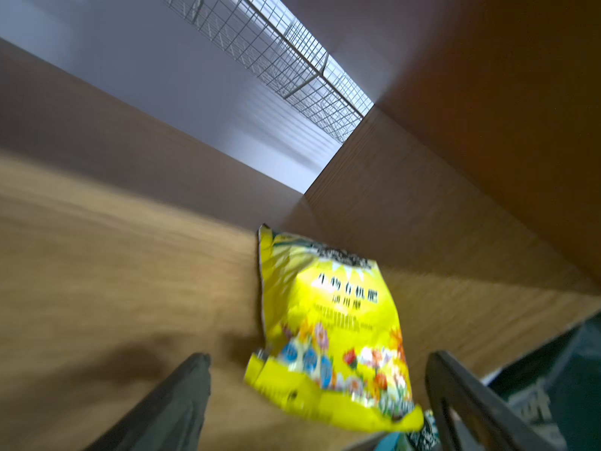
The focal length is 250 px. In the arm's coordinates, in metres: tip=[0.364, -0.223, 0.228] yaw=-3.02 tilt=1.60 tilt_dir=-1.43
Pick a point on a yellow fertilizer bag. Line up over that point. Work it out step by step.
Yellow fertilizer bag: at (328, 368)
Where the gripper would land: (276, 399)
Error right in the image ≈ 0.019 m
Error up in the image ≈ 0.016 m
Image right, in the arm's axes = (cos(yaw), sin(yaw)) = (cos(-3.02), sin(-3.02)) = (-0.993, -0.121)
Image up, in the arm's axes = (-sin(yaw), cos(yaw)) = (0.121, -0.993)
Move = error right × image right + error up × image up = 0.019 × (-0.993, -0.121) + 0.016 × (0.121, -0.993) = (-0.017, -0.018) m
Goal = tip + move = (0.364, -0.223) + (-0.017, -0.018) = (0.347, -0.241) m
Length of the move = √((-0.017)² + (-0.018)²) = 0.025 m
Lined up to begin with (within 0.02 m)? 0.025 ≥ 0.02, so no
